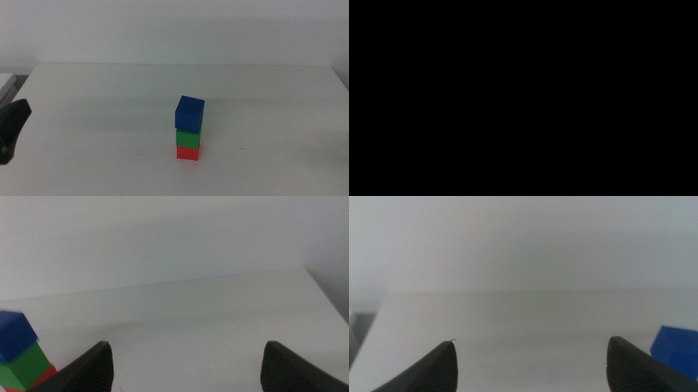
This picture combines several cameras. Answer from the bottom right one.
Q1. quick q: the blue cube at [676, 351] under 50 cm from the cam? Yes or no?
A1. yes

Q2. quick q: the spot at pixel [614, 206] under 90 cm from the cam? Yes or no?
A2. yes

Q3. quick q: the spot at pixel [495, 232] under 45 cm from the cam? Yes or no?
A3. no

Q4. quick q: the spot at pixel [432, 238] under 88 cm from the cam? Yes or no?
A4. yes

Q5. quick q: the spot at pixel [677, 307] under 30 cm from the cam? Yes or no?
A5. no

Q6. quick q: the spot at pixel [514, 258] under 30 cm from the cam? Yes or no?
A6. no

